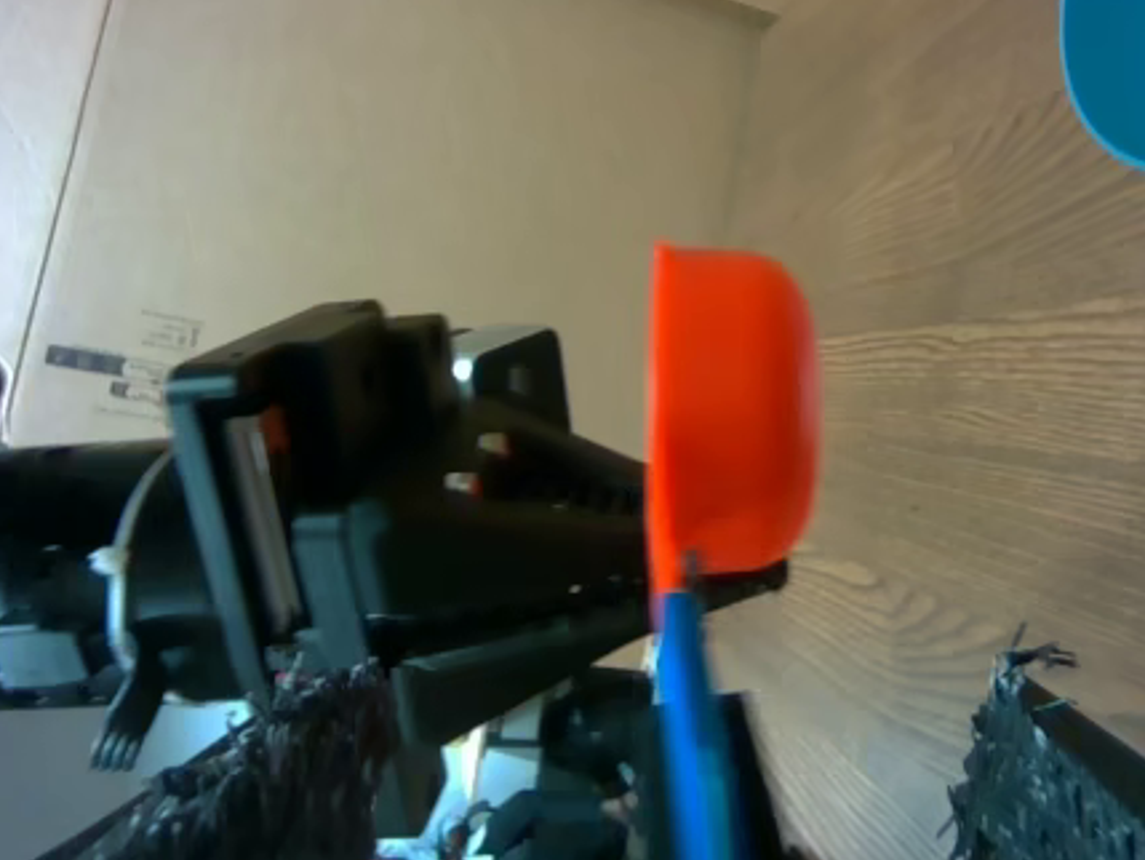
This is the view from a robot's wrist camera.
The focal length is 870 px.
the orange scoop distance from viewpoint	139 millimetres
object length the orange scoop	56 millimetres
